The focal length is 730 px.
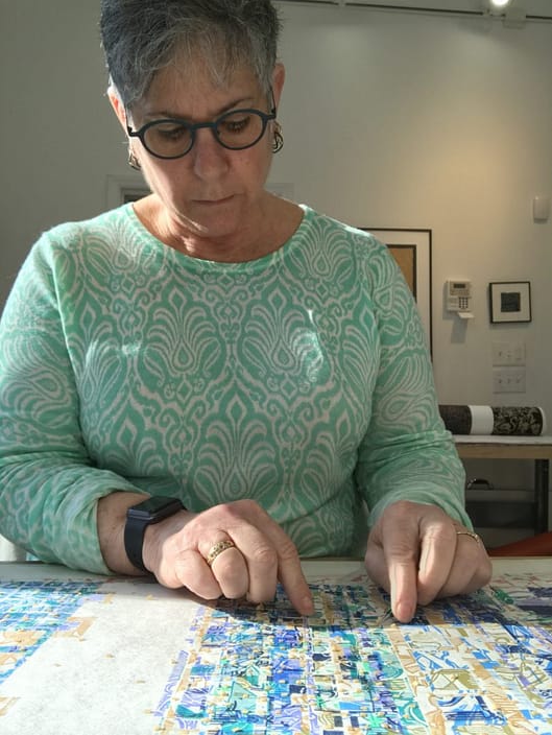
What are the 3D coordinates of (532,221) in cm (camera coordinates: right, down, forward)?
(141, -80, 398)

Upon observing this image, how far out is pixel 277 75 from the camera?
0.93m

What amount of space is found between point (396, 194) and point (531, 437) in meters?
1.49

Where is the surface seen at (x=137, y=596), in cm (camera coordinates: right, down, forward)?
(-12, 21, 65)

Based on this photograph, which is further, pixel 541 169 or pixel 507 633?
pixel 541 169

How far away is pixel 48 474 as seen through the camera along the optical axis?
31.5 inches

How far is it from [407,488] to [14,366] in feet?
1.56

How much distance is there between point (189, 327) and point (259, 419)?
15cm

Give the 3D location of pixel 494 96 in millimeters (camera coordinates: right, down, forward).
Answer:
(1195, -1484, 3983)

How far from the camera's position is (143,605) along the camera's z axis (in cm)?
63

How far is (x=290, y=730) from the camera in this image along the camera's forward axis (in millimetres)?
398

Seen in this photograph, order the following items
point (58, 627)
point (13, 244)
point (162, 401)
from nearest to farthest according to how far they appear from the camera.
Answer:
point (58, 627)
point (162, 401)
point (13, 244)

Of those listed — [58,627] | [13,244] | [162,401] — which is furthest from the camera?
[13,244]

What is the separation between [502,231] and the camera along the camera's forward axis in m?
3.96

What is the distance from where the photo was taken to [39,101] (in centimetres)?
380

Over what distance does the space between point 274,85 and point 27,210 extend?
10.4 ft

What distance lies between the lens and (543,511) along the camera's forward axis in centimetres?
355

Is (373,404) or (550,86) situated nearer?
(373,404)

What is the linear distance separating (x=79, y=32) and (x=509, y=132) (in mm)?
2372

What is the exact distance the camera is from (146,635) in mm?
548

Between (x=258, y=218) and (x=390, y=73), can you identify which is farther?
(x=390, y=73)

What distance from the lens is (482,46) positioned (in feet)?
13.0

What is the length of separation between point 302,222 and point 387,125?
3156mm
